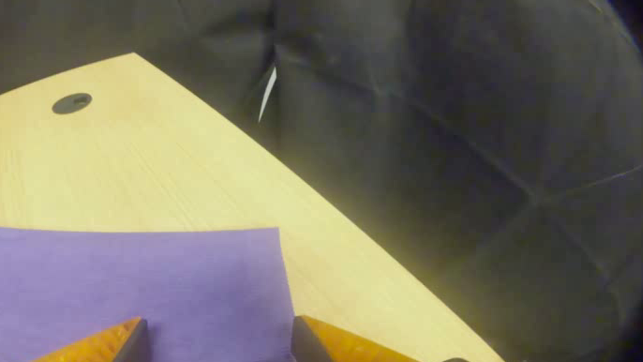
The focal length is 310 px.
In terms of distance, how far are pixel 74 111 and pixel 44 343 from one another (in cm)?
29.1

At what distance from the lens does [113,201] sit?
6.85 inches

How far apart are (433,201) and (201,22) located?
1.720 feet

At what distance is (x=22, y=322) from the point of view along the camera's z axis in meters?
0.082

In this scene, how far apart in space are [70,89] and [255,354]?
418 millimetres

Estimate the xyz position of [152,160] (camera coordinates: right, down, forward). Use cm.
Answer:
(-13.9, -2.0, 21.8)

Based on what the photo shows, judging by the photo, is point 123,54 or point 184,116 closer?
point 184,116

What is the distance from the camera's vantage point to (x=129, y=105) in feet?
0.896

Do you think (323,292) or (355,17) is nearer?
(323,292)

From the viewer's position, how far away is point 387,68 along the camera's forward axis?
0.421 meters

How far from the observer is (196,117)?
283 millimetres

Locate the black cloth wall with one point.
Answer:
(418,124)

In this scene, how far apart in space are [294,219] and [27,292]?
0.189m

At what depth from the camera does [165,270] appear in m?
0.147

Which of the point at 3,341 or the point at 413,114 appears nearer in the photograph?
the point at 3,341

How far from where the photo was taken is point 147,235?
161 millimetres

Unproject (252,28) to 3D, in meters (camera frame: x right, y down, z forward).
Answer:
(-0.107, -0.328, 0.489)

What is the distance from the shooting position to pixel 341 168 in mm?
543
